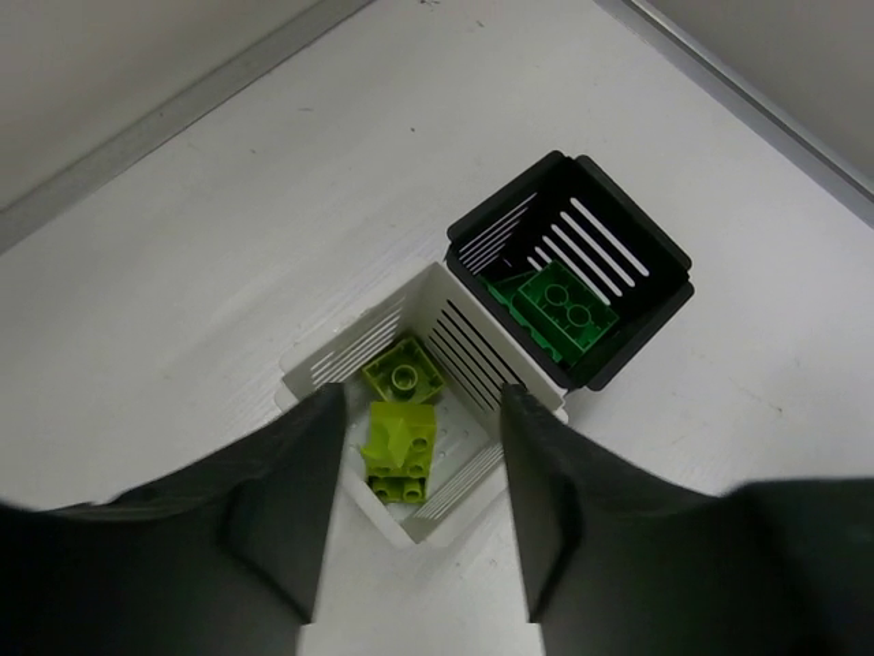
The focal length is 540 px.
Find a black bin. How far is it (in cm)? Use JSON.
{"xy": [563, 212], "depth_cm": 26.0}
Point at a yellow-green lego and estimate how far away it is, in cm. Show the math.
Pixel: (399, 450)
Endpoints: (393, 502), (400, 403)
Size in the image = sqrt((400 - 393)^2 + (502 - 403)^2) = 99 px
Physical size ≈ 5.0 cm
Distance from the camera = focal length * physical size / size in the image = 540 * 5.0 / 99 = 27.3 cm
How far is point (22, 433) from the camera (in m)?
0.259
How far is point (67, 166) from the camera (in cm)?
31.1
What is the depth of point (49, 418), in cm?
26.3
